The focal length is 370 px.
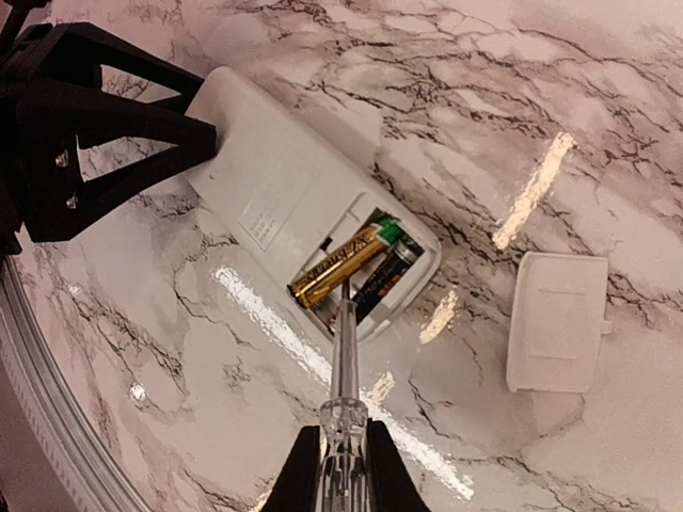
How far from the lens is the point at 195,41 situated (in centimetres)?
18.7

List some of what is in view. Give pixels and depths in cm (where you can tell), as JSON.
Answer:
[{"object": "remote control", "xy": [280, 176], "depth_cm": 13.4}, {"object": "dark battery", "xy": [390, 280], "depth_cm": 12.0}, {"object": "thin clear rod", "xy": [345, 357]}, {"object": "white lid", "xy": [557, 320], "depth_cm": 11.1}, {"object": "table", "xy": [598, 117], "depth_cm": 10.8}, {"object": "gold battery", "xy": [336, 266], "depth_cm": 12.4}]

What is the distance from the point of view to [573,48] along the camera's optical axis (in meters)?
0.110

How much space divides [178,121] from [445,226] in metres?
0.108

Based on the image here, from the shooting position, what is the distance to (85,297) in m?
0.216

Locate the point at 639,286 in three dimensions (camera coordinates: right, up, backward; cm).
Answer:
(11.0, -1.2, -10.0)

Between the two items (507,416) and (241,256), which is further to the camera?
(241,256)

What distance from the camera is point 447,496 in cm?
12.3

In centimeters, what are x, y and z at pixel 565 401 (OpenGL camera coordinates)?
(8.5, -5.4, -10.9)

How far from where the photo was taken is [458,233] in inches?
5.05

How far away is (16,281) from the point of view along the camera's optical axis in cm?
27.8

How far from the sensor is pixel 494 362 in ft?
0.398

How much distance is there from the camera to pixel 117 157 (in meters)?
0.207

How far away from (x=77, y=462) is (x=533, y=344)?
347 millimetres

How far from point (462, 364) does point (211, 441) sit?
0.132 metres

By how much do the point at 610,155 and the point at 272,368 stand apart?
163mm

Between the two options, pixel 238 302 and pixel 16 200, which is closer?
pixel 16 200
